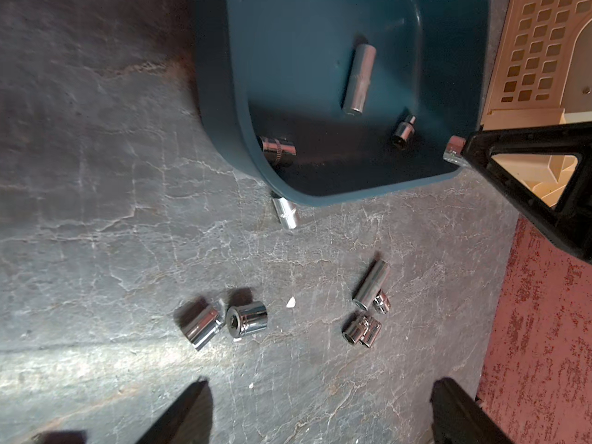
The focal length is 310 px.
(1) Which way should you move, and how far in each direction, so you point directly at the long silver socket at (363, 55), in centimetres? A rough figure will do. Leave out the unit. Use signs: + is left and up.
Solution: [-3, 8]
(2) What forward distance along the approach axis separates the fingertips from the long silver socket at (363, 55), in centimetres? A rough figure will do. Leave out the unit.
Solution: 20
